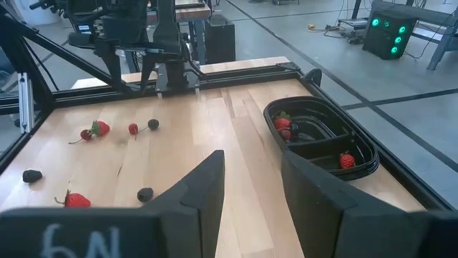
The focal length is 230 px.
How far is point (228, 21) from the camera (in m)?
2.652
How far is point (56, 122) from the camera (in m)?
0.589
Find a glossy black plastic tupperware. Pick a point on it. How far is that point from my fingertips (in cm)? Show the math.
Where the fingertips would meet: pixel (252, 169), depth ≈ 10.9 cm
Glossy black plastic tupperware: pixel (336, 137), depth ≈ 43.0 cm
Ahead = object depth - fingertip depth = 43.0 - 10.9 = 32.1 cm
Right of the fingertips ≈ 18.8 cm
Down from the fingertips ≈ -0.4 cm
Straight-line distance = √(ahead² + right² + down²) = √(32.1² + 18.8² + (-0.4)²) = 37.2 cm
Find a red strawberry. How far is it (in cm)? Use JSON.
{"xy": [75, 200], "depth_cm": 36.2}
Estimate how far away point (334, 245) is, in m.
0.062
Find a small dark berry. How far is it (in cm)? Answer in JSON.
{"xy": [32, 175], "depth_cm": 42.1}
